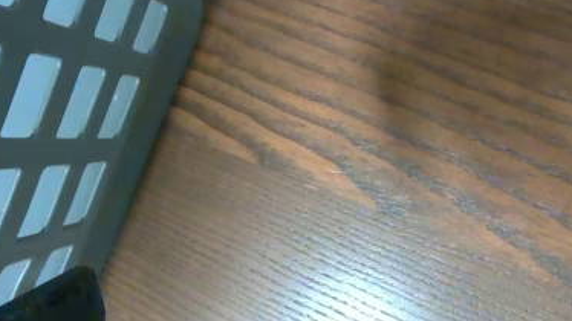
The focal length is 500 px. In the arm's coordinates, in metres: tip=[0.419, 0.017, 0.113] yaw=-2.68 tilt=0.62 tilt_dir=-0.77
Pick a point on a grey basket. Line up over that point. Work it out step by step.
Grey basket: at (23, 11)
Going straight down, the gripper lands at: (395, 235)
Error right in the image ~ -0.081 m
Error up in the image ~ 0.064 m
Image right, in the arm's axes = (cos(yaw), sin(yaw)) = (cos(-2.68), sin(-2.68)) = (-0.895, -0.445)
Image up, in the arm's axes = (-sin(yaw), cos(yaw)) = (0.445, -0.895)
Move = error right * image right + error up * image up = -0.081 * (-0.895, -0.445) + 0.064 * (0.445, -0.895) = (0.101, -0.021) m
Target = tip + move = (0.419, 0.017) + (0.101, -0.021) = (0.520, -0.004) m
Length of the move = sqrt(0.101**2 + (-0.021)**2) = 0.103 m
Lined up already (within 0.02 m)? 0.103 >= 0.02, so no
